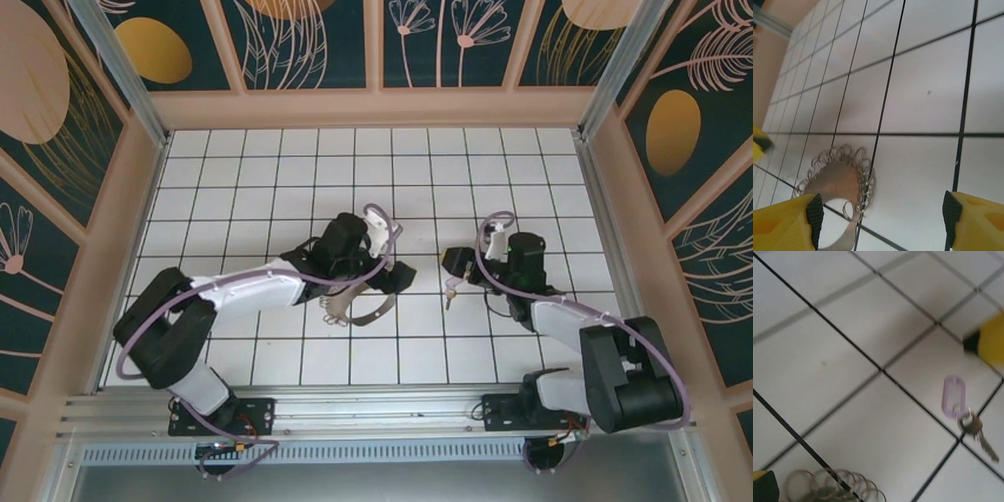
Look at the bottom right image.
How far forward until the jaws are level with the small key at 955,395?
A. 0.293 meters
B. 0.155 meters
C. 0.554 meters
B
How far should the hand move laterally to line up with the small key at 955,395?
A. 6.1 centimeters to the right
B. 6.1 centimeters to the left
A
